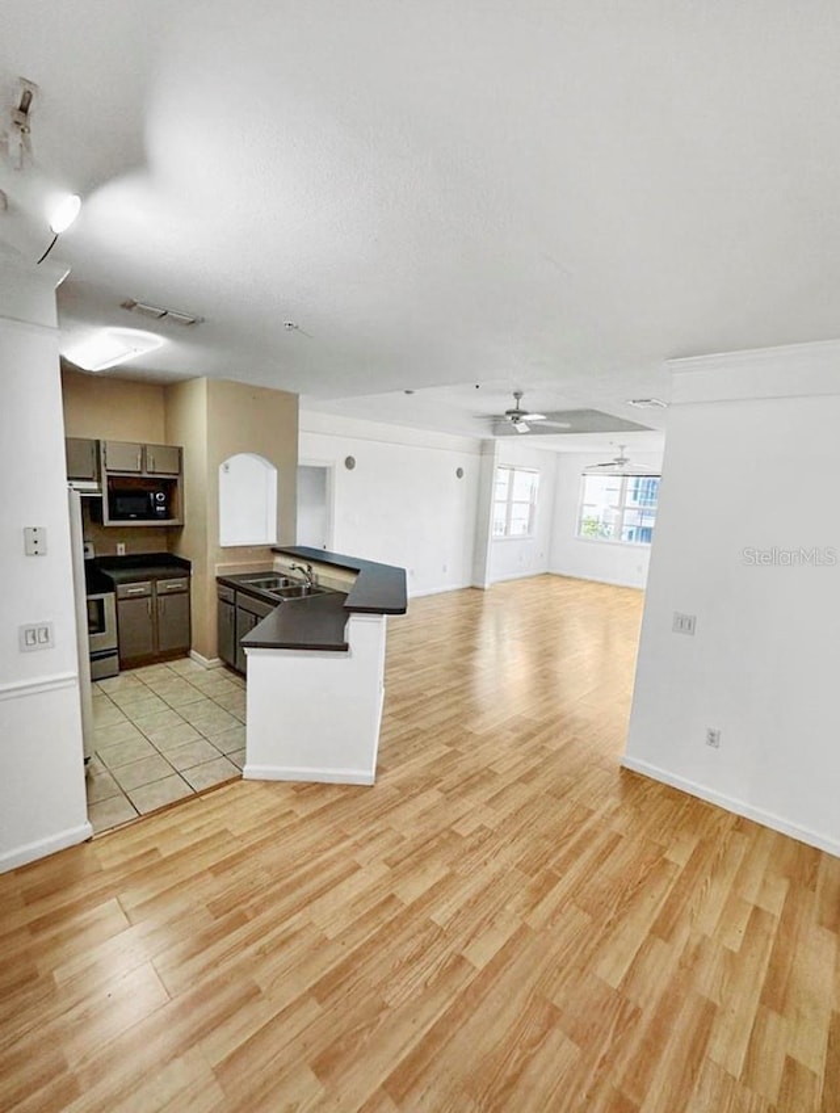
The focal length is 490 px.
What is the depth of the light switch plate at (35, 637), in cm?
218.8
